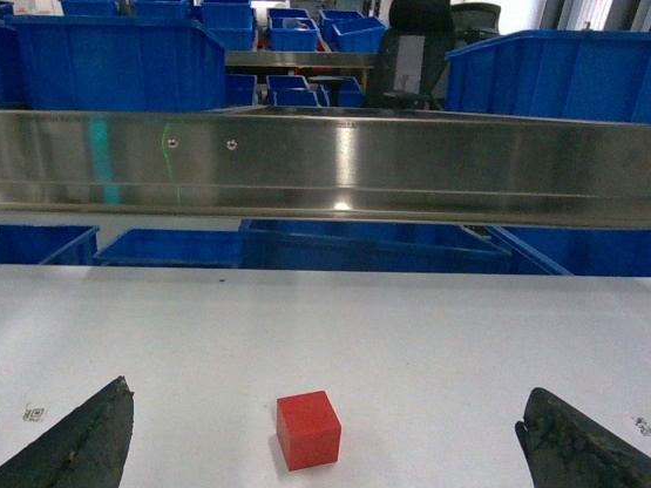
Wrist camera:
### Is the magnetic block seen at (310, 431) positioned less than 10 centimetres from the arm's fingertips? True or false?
False.

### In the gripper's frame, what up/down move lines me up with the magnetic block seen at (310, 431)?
Down: 15.6 centimetres.

